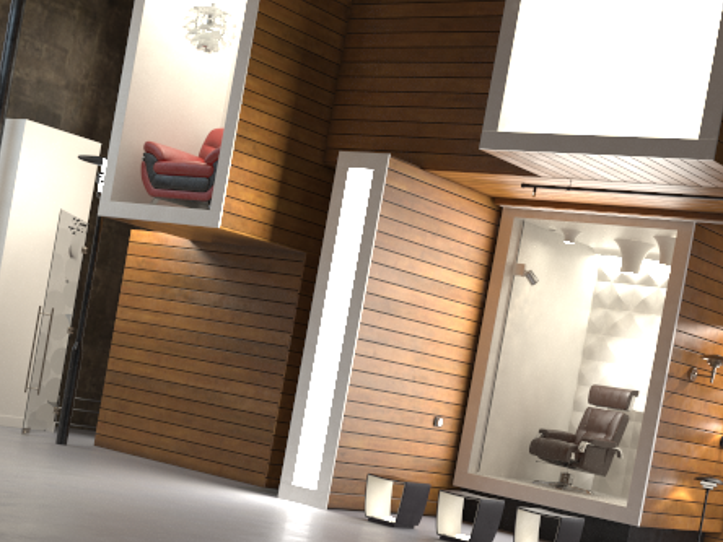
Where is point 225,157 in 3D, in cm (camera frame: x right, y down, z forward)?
(-117, -97, 1275)

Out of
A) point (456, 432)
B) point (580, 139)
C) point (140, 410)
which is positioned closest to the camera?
point (580, 139)

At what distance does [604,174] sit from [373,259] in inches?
85.9

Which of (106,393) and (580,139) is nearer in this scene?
(580,139)

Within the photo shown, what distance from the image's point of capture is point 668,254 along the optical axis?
13.1 m

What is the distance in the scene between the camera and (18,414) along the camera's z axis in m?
15.6

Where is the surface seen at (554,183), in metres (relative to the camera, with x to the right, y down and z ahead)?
(1.62, -0.73, 12.23)

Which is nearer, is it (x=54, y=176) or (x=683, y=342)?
(x=683, y=342)

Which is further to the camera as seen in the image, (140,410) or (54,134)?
(54,134)

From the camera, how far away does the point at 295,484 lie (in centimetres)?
1249

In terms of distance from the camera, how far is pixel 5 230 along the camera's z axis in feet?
50.3

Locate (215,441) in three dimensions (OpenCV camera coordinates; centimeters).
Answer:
(-140, 164, 1386)

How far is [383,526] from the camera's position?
38.0 feet

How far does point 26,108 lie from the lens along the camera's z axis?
16329mm

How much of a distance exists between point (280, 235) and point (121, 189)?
1617 millimetres

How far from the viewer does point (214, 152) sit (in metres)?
13.1

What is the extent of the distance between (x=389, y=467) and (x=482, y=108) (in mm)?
3267

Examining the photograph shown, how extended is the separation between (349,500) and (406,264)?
2135mm

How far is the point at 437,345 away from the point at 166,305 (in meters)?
2.99

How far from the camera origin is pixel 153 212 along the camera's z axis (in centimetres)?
1320

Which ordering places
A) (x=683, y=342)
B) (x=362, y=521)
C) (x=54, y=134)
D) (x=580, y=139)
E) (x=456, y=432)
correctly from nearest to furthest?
(x=580, y=139), (x=362, y=521), (x=683, y=342), (x=456, y=432), (x=54, y=134)

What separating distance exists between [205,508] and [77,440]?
16.7ft

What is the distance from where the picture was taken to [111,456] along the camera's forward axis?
13.9 meters
